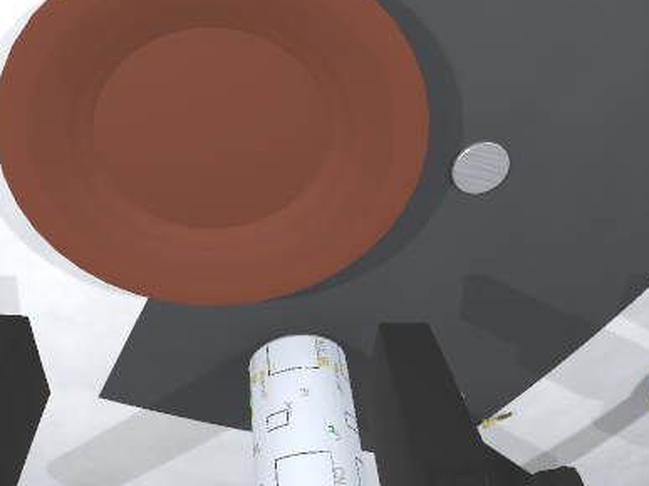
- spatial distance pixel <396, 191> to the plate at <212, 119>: 7 centimeters
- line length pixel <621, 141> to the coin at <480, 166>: 7 centimeters
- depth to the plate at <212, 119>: 19 centimeters
